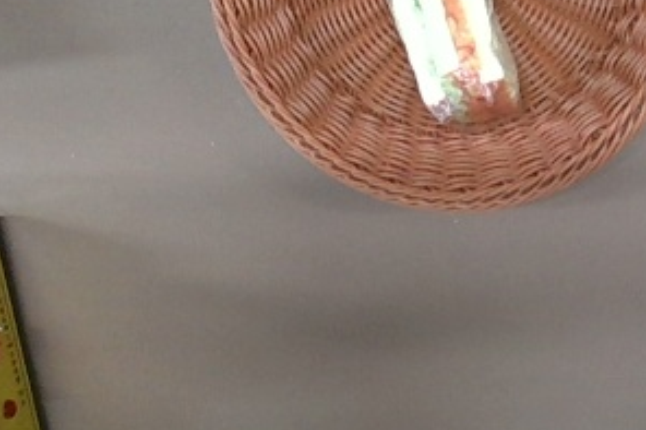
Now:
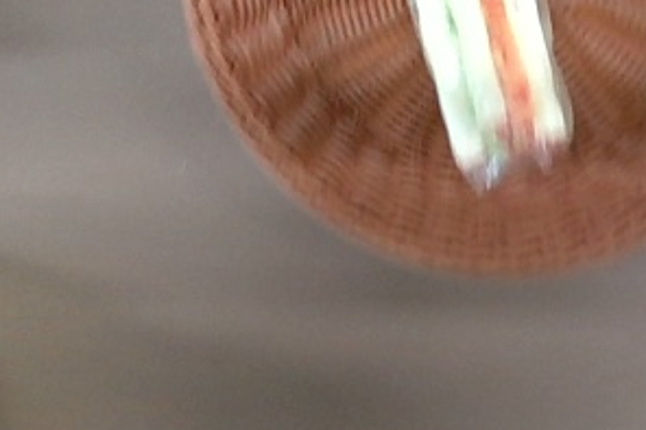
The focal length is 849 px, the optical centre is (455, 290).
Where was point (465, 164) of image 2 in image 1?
[429, 106]
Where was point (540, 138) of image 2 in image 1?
[484, 81]
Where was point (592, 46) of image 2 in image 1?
[531, 21]
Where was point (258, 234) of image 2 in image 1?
[275, 197]
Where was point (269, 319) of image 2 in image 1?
[286, 271]
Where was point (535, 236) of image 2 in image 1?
[498, 180]
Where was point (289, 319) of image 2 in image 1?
[302, 270]
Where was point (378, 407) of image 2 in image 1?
[380, 343]
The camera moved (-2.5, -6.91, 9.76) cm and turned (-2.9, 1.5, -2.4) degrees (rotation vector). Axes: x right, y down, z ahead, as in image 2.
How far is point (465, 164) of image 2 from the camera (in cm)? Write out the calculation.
Same point in image 1: (429, 106)
Lens distortion: small
Without the rotation = (429, 106) rotated by (2.9, -1.5, 2.4) degrees = (415, 59)
Shift in y = 59 − 164 = -105 px
Pixels from centre = 59 − 290 = -231 px
Depth = (focal length × move down − pixels from centre × move ahead) ÷ shift = (849 × (-6.91) − (-231) × 9.76) ÷ (-105) = (-5866.59 − (-2254.56)) ÷ (-105) = -3612.03 ÷ (-105) = 34.4 cm
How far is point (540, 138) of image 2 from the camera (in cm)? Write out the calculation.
Same point in image 1: (484, 81)
Lens distortion: small
Without the rotation = (484, 81) rotated by (2.9, -1.5, 2.4) degrees = (472, 36)
Shift in y = 36 − 138 = -102 px
Pixels from centre = 36 − 290 = -254 px
Depth = (focal length × move down − pixels from centre × move ahead) ÷ shift = (849 × (-6.91) − (-254) × 9.76) ÷ (-102) = (-5866.59 − (-2479.04)) ÷ (-102) = -3387.55 ÷ (-102) = 33.2 cm
